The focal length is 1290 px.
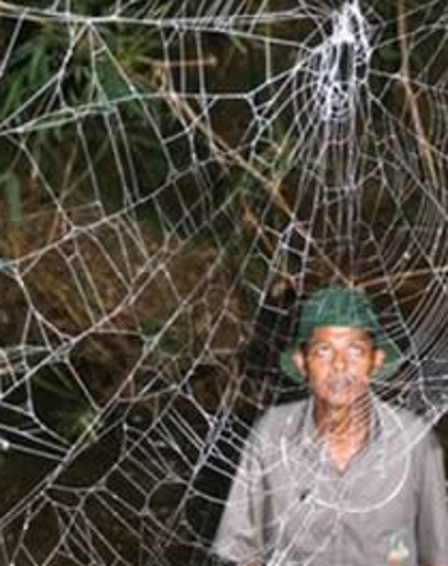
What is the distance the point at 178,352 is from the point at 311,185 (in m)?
0.54

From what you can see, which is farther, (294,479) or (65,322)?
(65,322)

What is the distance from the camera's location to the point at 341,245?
3.12 m

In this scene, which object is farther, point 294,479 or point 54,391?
point 54,391

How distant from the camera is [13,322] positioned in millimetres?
3632

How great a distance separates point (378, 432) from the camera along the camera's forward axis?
1879 millimetres

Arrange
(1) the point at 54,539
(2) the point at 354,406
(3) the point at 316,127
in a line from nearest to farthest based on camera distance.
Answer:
(2) the point at 354,406
(3) the point at 316,127
(1) the point at 54,539

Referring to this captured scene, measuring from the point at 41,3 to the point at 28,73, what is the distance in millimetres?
454

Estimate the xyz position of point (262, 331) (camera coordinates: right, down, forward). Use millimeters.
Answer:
(100, 125, 3374)

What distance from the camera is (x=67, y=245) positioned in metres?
3.46

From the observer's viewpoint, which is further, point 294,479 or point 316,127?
point 316,127

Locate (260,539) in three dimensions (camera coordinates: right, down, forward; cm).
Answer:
(5, 37, 190)

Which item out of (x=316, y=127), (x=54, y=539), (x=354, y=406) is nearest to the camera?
(x=354, y=406)

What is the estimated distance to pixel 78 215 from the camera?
3.55 meters

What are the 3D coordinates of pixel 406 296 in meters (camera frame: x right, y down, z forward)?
(0.52, 0.04, 3.71)

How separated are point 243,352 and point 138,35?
94cm

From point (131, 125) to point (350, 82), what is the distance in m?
1.44

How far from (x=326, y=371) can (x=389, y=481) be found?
0.71 feet

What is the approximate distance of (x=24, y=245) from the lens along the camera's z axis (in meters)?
3.33

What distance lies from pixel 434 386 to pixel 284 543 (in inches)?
12.3

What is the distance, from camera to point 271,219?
3212mm

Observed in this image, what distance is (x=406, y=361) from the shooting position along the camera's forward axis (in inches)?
79.8

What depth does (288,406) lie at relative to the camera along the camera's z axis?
192 cm
